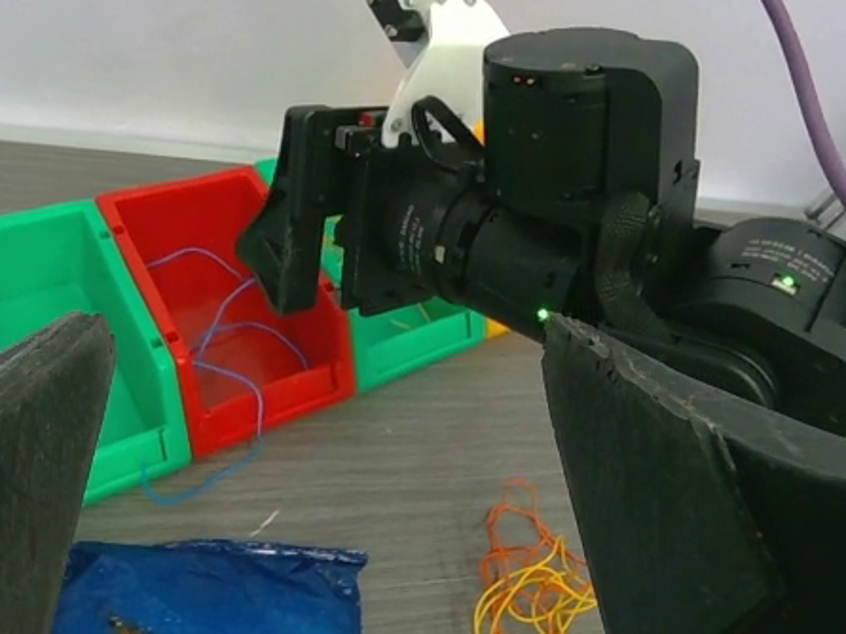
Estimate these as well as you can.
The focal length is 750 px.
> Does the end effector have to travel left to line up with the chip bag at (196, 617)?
yes
